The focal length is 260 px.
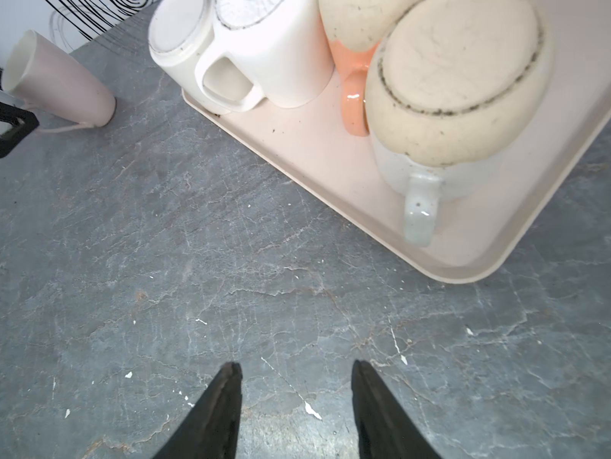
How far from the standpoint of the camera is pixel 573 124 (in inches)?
7.05

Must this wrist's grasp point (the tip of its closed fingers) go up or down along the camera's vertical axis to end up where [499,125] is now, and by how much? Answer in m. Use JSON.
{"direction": "up", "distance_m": 0.094}

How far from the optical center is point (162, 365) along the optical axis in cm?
27.2

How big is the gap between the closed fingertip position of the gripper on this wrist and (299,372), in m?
0.140

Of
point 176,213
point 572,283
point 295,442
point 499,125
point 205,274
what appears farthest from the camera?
point 176,213

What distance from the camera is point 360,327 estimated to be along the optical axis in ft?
0.682

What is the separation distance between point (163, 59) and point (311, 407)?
31.7 cm

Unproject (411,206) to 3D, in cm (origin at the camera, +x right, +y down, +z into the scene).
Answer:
(6.2, -1.3, 15.2)

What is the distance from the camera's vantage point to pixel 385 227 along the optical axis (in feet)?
0.695

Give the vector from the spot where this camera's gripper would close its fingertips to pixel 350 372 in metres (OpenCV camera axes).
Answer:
(0.040, 0.056, 0.110)

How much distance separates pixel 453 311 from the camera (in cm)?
18.8

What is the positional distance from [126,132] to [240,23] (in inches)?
11.17

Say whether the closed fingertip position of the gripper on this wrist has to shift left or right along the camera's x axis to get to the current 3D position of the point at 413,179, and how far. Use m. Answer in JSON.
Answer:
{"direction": "right", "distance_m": 0.070}

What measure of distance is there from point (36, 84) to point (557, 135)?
52.9cm

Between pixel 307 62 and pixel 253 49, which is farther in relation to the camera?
pixel 307 62

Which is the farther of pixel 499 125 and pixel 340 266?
pixel 340 266

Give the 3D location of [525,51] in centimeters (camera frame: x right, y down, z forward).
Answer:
(9.3, -7.1, 11.2)

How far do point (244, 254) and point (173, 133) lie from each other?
0.194 meters

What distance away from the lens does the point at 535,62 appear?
11.1 cm

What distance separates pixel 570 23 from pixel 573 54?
2.3cm

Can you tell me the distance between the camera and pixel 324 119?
0.819ft

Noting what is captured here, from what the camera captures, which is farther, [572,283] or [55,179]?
[55,179]

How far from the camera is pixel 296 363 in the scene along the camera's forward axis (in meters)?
0.221

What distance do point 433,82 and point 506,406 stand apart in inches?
7.44

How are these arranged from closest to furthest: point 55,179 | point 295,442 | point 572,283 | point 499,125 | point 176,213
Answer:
point 499,125 < point 572,283 < point 295,442 < point 176,213 < point 55,179

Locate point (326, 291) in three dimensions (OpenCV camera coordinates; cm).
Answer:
(1.7, 5.0, 22.3)

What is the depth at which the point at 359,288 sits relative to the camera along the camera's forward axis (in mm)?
213
